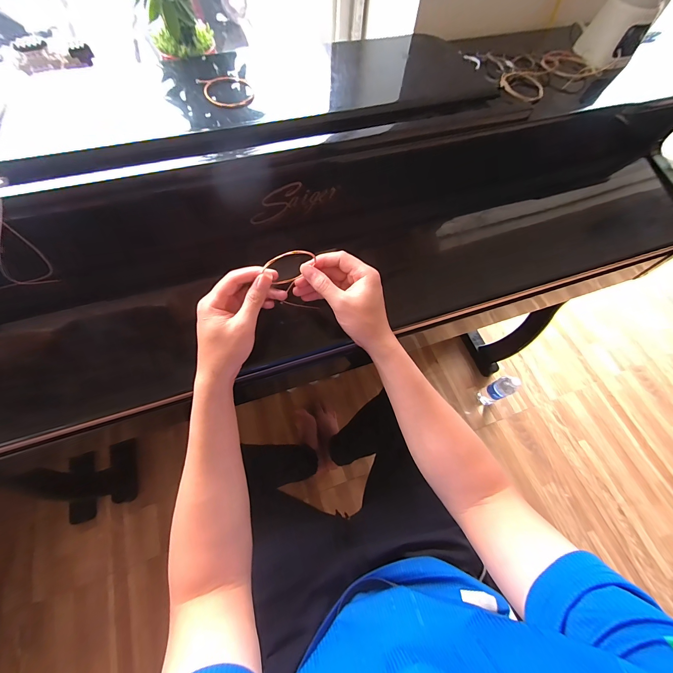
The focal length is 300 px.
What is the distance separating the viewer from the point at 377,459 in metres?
0.606

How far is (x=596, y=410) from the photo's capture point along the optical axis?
1144 millimetres

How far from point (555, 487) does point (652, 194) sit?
3.071 ft

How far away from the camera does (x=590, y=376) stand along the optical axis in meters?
1.205

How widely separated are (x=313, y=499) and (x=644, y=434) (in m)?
1.226

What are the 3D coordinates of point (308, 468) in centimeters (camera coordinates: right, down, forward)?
(-8.1, 39.0, 89.6)

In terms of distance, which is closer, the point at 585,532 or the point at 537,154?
the point at 537,154

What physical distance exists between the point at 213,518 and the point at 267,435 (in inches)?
31.22

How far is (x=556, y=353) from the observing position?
1.245 metres

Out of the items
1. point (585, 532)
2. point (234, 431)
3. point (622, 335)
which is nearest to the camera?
point (234, 431)

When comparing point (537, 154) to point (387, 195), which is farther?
point (387, 195)

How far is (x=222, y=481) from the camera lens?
1.105 ft

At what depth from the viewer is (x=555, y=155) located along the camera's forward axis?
753 mm

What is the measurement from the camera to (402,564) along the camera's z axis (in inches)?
16.81

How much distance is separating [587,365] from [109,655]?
1.868 metres

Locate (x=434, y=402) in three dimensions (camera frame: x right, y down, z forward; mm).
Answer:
(121, 81, 374)

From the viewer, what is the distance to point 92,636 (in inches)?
34.32

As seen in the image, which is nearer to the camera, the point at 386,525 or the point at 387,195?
the point at 386,525

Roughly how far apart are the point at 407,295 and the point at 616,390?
0.887 meters

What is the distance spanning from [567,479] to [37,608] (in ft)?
5.666

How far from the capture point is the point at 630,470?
1067mm

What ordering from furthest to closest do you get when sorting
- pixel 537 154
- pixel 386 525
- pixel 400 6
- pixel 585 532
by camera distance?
pixel 585 532 > pixel 537 154 > pixel 400 6 > pixel 386 525

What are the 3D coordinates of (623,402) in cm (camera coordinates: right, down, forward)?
(109.5, 25.2, 115.9)
